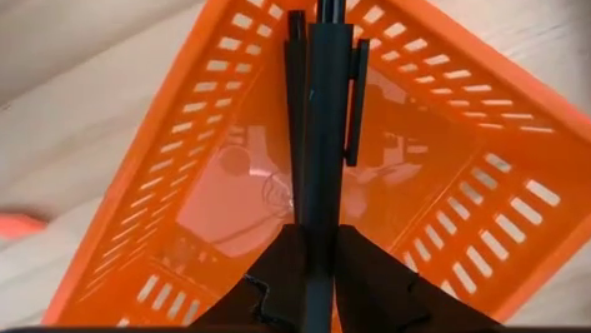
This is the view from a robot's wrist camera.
The image puts pixel column 284, row 69 at a depth of 15 centimeters.
Measured from the camera, pixel column 344, row 153 is 10 centimeters away.
From the lens, pixel column 170, row 313 is about 17 centimeters away.
In terms of distance to the camera, between pixel column 531, row 143 and pixel column 361, row 188 the larger belongs to pixel column 361, row 188.
Pixel column 263, row 137 appears at a camera distance of 16 centimeters.
In the real scene, pixel column 531, row 143 and pixel column 344, row 153 are separated by 7 centimeters, point to point.
Relative to the camera, pixel column 40, row 164 sits at a depth of 17 centimeters.
